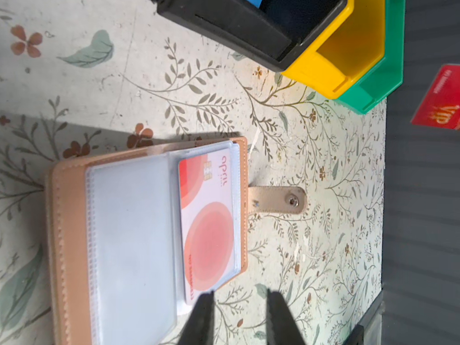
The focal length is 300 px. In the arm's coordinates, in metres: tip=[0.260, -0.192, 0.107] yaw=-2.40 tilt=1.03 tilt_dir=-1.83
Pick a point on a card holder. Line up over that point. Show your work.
Card holder: pixel (71, 240)
Going straight down, the gripper lands at: (118, 261)
Error right in the image ≈ -0.021 m
Error up in the image ≈ 0.014 m
Image right, in the arm's axes = (cos(yaw), sin(yaw)) = (cos(-2.40), sin(-2.40)) = (-0.737, -0.675)
Image up, in the arm's axes = (-sin(yaw), cos(yaw)) = (0.675, -0.737)
Move = error right · image right + error up · image up = -0.021 · (-0.737, -0.675) + 0.014 · (0.675, -0.737) = (0.025, 0.004) m
New position = tip + move = (0.260, -0.192) + (0.025, 0.004) = (0.285, -0.188) m
Distance to move = √(0.025² + 0.004²) = 0.025 m
Lined up already (within 0.02 m)? 0.025 ≥ 0.02, so no
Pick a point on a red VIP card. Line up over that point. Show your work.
Red VIP card: pixel (452, 99)
Going straight down, the gripper lands at: (118, 261)
Error right in the image ≈ 0.193 m
Error up in the image ≈ 0.076 m
Image right, in the arm's axes = (cos(yaw), sin(yaw)) = (cos(-2.40), sin(-2.40)) = (-0.737, -0.675)
Image up, in the arm's axes = (-sin(yaw), cos(yaw)) = (0.675, -0.737)
Move = error right · image right + error up · image up = 0.193 · (-0.737, -0.675) + 0.076 · (0.675, -0.737) = (-0.091, -0.186) m
New position = tip + move = (0.260, -0.192) + (-0.091, -0.186) = (0.169, -0.378) m
Distance to move = √((-0.091)² + (-0.186)²) = 0.207 m
Lined up already (within 0.02 m)? 0.207 ≥ 0.02, so no
